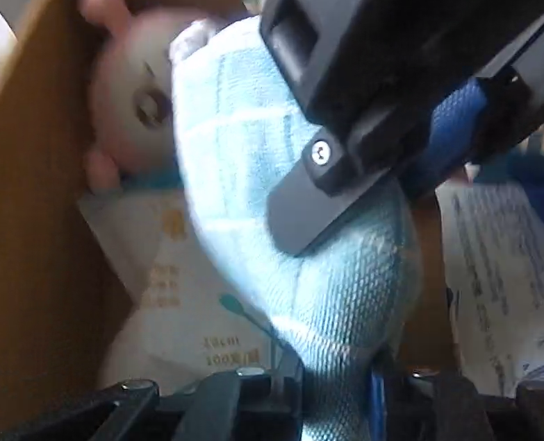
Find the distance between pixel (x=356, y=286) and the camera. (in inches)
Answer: 4.8 in
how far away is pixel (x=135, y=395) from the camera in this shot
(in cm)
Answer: 9.1 cm
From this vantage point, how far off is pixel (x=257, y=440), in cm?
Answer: 9.7 cm
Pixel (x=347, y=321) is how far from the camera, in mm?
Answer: 123 mm
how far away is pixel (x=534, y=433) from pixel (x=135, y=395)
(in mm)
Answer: 71 mm
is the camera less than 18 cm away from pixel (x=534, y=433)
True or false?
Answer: true
